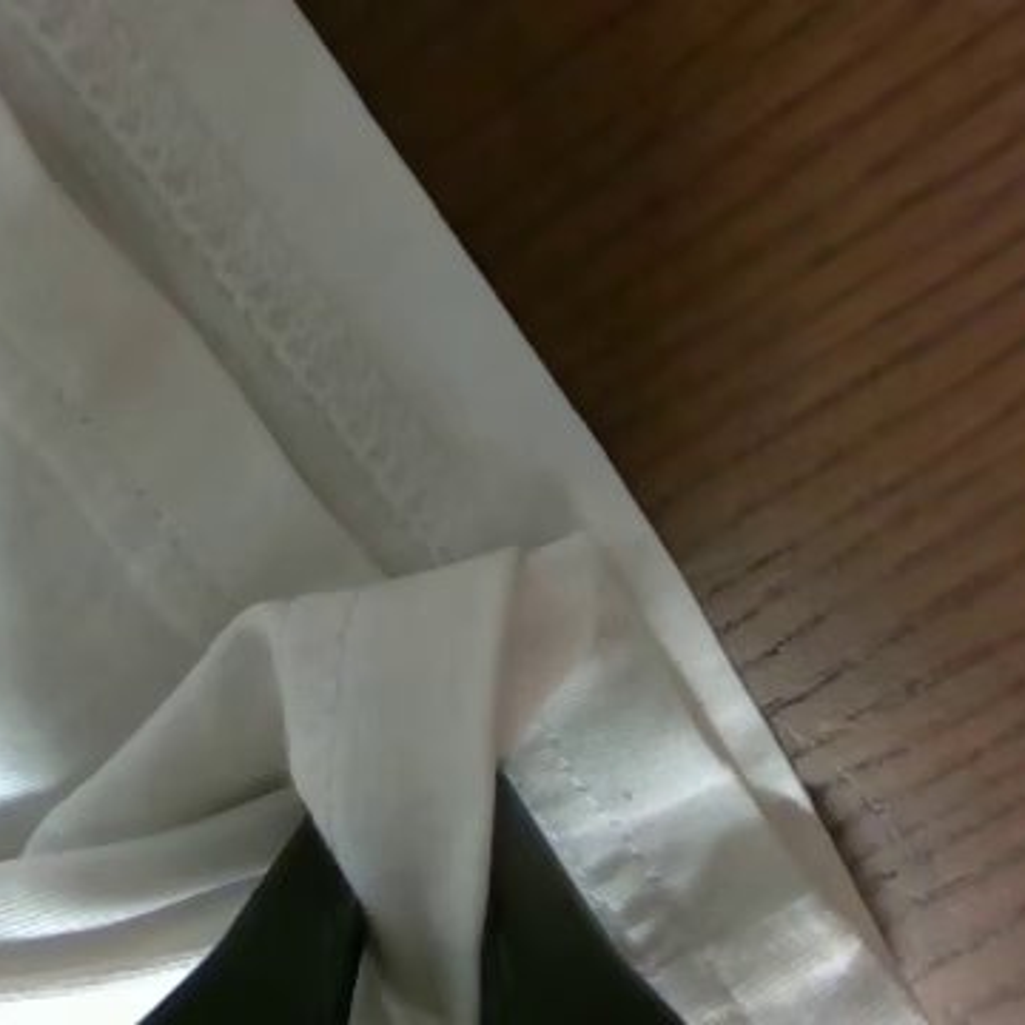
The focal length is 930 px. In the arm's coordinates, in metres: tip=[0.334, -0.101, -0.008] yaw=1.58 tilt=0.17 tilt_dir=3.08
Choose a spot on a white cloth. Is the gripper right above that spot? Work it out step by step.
White cloth: pixel (32, 374)
Where the gripper would land: (416, 847)
Offset right in the image ≈ -0.034 m
Offset up in the image ≈ 0.048 m
Image right, in the arm's axes = (cos(yaw), sin(yaw)) = (cos(1.58), sin(1.58)) = (-0.009, 1.000)
Image up, in the arm's axes = (-sin(yaw), cos(yaw)) = (-1.000, -0.009)
Move = offset right × image right + offset up × image up = -0.034 × (-0.009, 1.000) + 0.048 × (-1.000, -0.009) = (-0.048, -0.034) m
Goal = tip + move = (0.334, -0.101) + (-0.048, -0.034) = (0.286, -0.135) m
Length of the move = √((-0.048)² + (-0.034)²) = 0.059 m
Lined up (within 0.02 m)? 0.059 ≥ 0.02, so no
